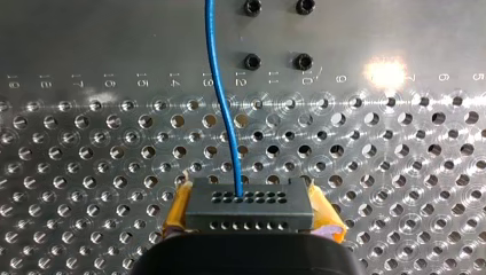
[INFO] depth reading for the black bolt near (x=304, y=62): 20 centimetres
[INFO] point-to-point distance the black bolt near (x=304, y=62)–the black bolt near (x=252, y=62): 3 centimetres
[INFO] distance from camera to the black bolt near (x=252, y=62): 21 centimetres
